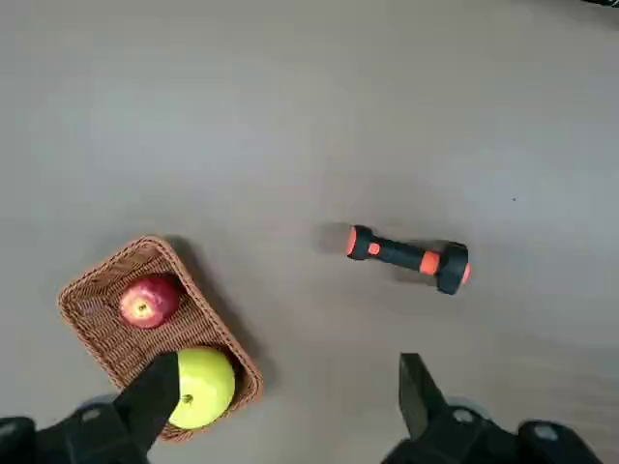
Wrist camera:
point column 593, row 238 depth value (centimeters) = 58.0
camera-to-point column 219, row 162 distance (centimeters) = 56.4
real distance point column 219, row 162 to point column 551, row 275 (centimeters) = 54.6
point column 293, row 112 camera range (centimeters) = 55.4
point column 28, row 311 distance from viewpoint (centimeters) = 59.6
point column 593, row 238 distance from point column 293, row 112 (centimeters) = 50.2
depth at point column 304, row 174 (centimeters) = 56.7
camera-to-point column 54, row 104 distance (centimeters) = 55.2
